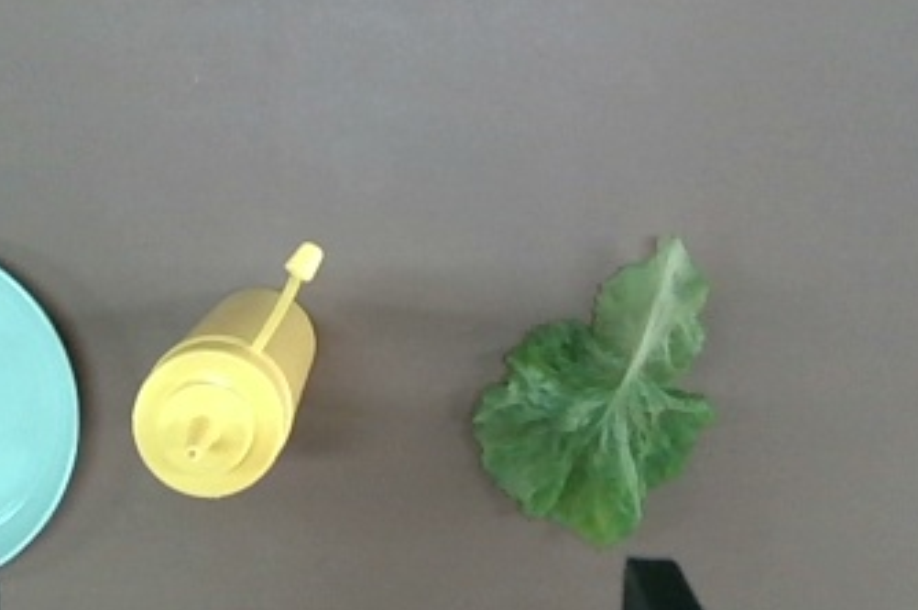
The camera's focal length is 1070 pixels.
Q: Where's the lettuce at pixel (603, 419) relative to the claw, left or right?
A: right
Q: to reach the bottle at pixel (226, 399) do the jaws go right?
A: nope
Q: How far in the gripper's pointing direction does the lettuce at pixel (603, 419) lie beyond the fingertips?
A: 40.0 centimetres
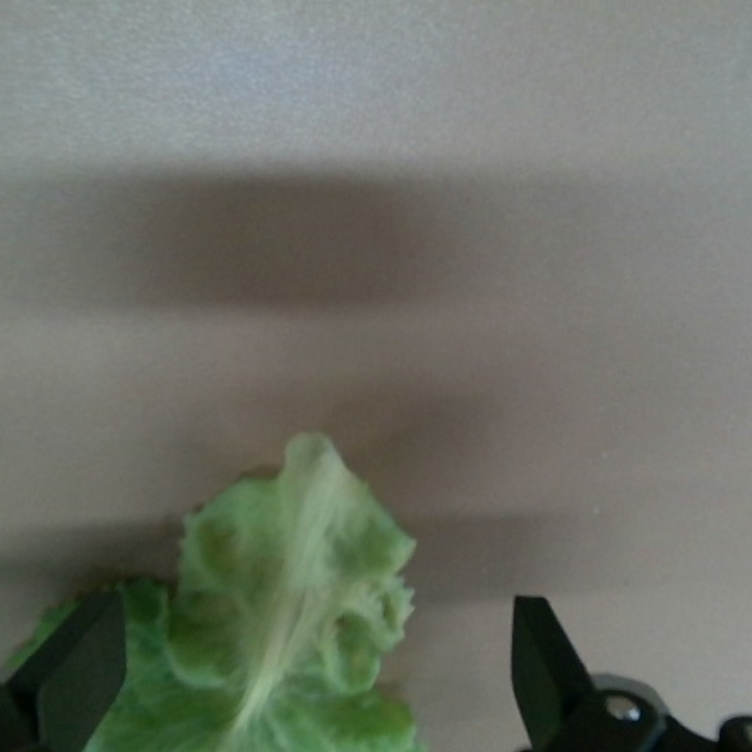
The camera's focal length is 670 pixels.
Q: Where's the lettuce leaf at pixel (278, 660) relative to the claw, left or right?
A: left
